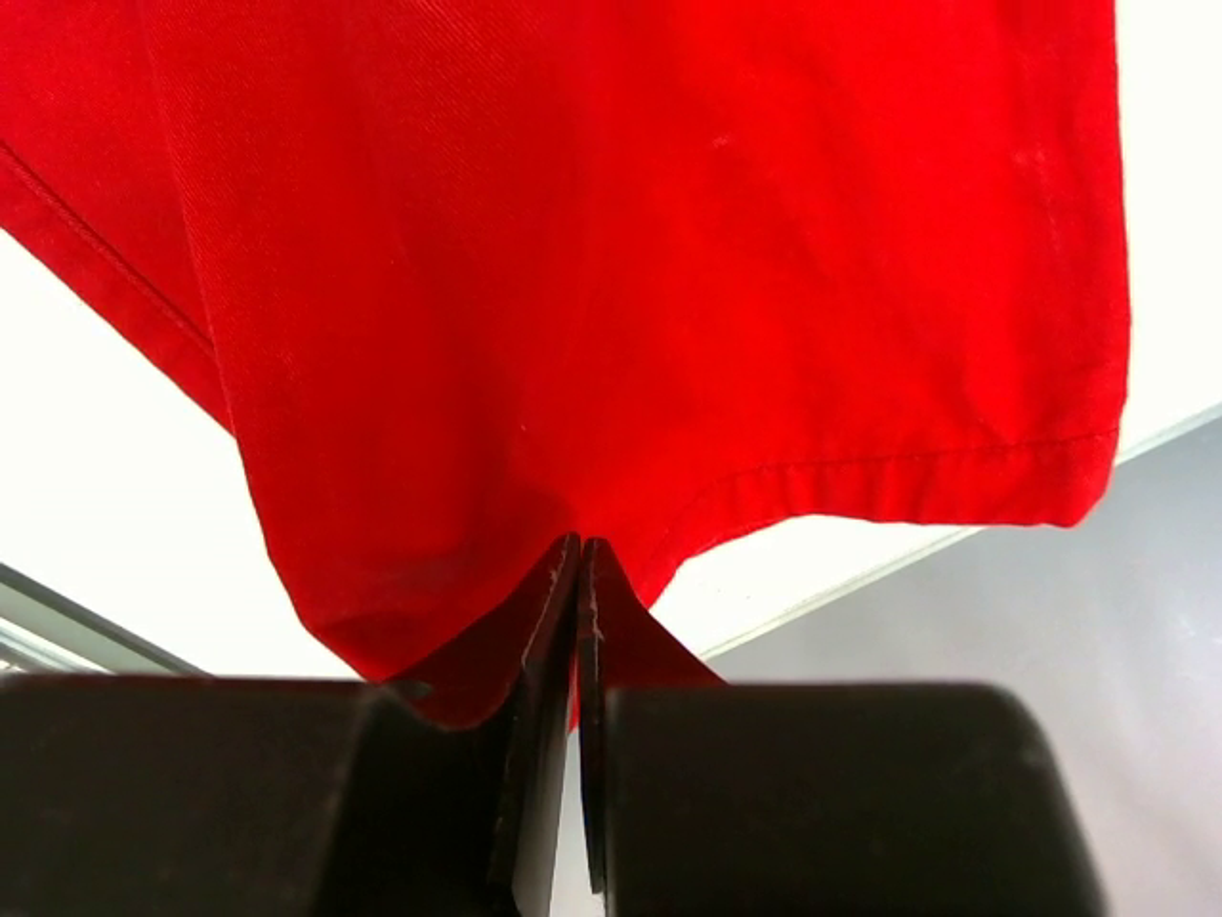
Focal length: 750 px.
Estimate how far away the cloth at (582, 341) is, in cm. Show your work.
True size ≈ 20.6 cm
Opposite edges: (128, 341), (1129, 341)
Size in the image = 1129 - 128 = 1001 px
Distance = focal length × true size / size in the image = 750 × 20.6 / 1001 = 15.4 cm
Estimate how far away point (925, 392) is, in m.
0.17
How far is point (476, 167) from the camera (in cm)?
13.2
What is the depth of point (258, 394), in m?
0.13
